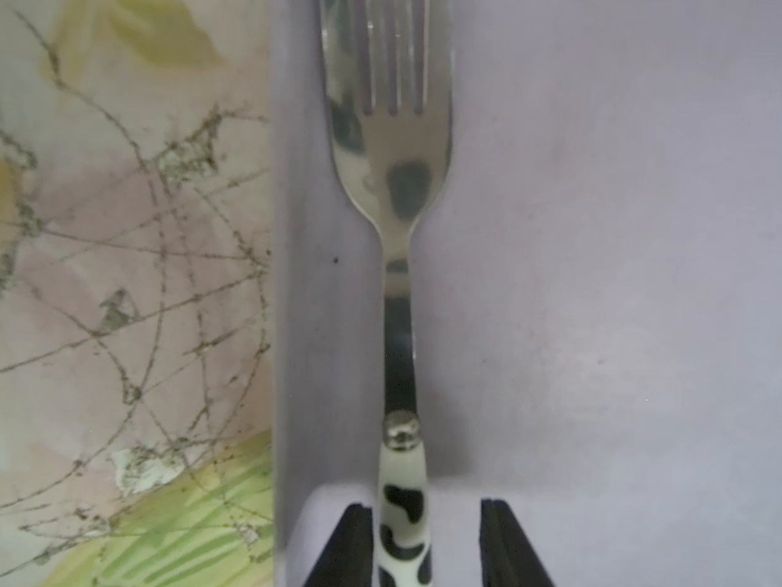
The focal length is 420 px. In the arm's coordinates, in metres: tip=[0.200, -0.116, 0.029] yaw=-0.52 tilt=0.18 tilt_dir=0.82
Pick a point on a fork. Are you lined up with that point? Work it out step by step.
Fork: at (391, 127)
Going straight down, the gripper lands at: (428, 527)
Error right in the picture ≈ -0.007 m
Error up in the picture ≈ 0.080 m
Picture right, in the arm's axes = (cos(yaw), sin(yaw)) = (cos(-0.52), sin(-0.52)) = (0.868, -0.497)
Picture up, in the arm's axes = (-sin(yaw), cos(yaw)) = (0.497, 0.868)
Move = error right · picture right + error up · picture up = -0.007 · (0.868, -0.497) + 0.080 · (0.497, 0.868) = (0.034, 0.073) m
Target = tip + move = (0.200, -0.116) + (0.034, 0.073) = (0.234, -0.043) m
Distance to move = √(0.034² + 0.073²) = 0.081 m
Lined up (within 0.02 m)? 0.081 ≥ 0.02, so no
